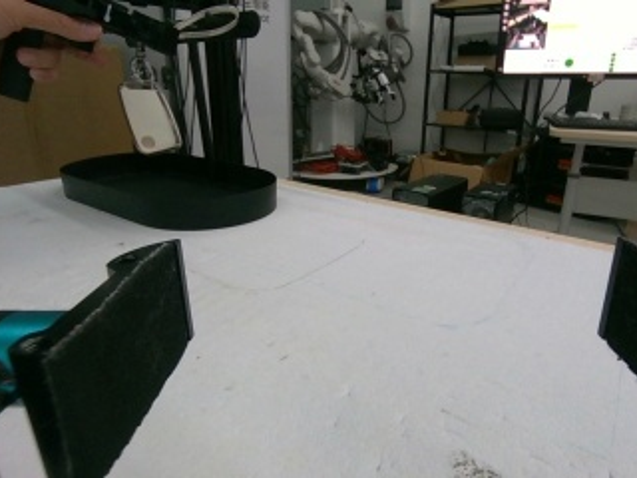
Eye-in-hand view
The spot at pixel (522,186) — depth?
259.2 cm
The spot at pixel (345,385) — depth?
20.6 cm
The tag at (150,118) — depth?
41.1 cm
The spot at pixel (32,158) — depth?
167.4 cm
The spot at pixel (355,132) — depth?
333.0 cm
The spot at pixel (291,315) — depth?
26.8 cm
